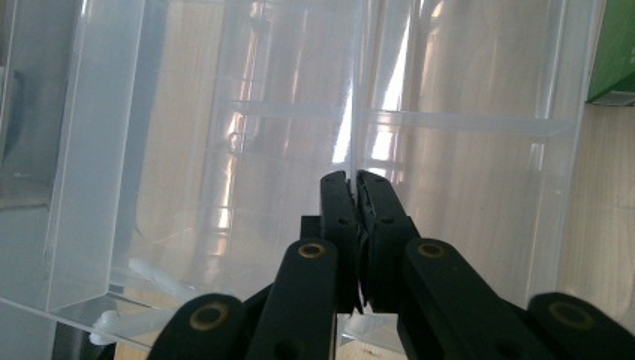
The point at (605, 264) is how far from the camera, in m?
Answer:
The point at (605, 264) sits about 0.229 m away.
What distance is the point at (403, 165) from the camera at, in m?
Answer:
It's roughly 0.280 m from the lens.
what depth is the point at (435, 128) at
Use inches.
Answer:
Depth: 10.7 in.
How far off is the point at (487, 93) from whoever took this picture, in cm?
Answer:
Roughly 25.8 cm from the viewpoint.
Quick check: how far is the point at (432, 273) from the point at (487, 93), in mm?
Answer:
Around 240 mm.
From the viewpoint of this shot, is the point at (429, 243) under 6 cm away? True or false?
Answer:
false
